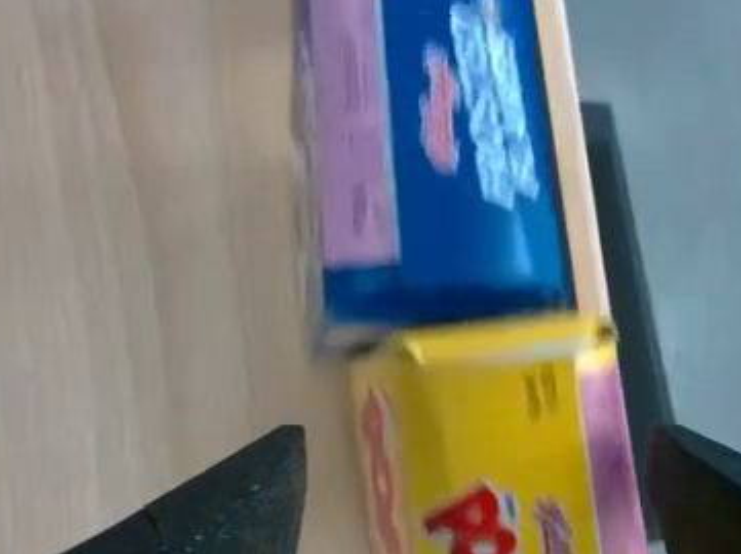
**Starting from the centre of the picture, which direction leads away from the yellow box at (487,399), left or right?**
Left.

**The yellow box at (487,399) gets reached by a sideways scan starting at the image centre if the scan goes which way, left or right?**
Right.

